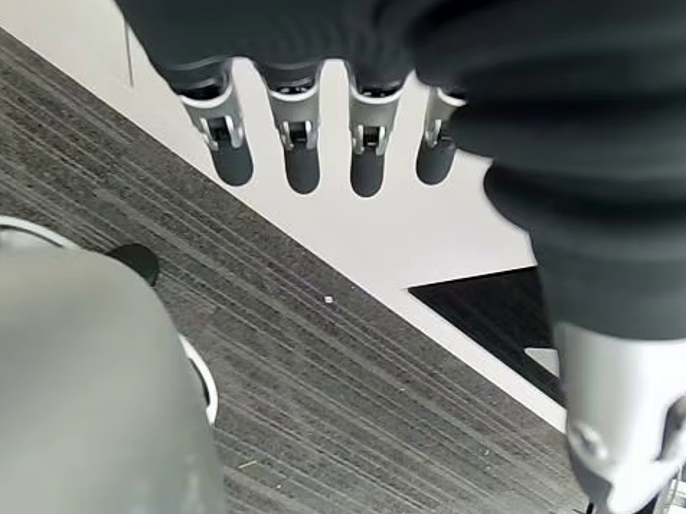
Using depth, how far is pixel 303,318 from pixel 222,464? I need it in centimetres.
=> Approximately 23.3 cm.
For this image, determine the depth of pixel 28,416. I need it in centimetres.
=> Approximately 12.9 cm.
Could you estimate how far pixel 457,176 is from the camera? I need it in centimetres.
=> Approximately 38.6 cm.
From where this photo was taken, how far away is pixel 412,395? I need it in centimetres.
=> Approximately 72.7 cm.
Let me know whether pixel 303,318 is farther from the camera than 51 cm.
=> Yes.
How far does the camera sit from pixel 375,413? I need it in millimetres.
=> Approximately 703 mm.
